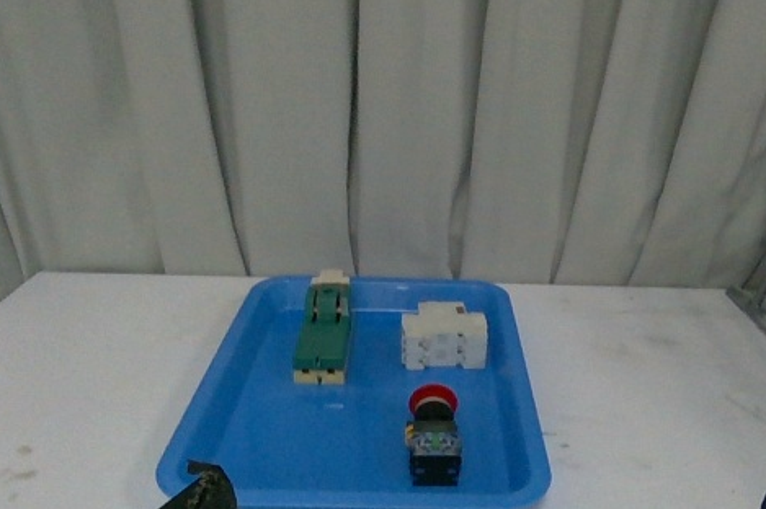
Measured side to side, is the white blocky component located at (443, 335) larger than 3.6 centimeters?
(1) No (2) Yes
(2) Yes

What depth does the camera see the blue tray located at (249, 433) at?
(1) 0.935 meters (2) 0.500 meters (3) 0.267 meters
(2) 0.500 meters

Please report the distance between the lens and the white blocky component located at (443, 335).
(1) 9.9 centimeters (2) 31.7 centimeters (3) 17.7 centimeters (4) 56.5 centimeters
(4) 56.5 centimeters

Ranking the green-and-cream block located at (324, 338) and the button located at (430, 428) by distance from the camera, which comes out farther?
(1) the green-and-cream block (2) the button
(1) the green-and-cream block

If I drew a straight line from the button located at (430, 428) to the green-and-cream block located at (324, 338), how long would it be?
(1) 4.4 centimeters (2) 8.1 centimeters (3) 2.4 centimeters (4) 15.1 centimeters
(4) 15.1 centimeters

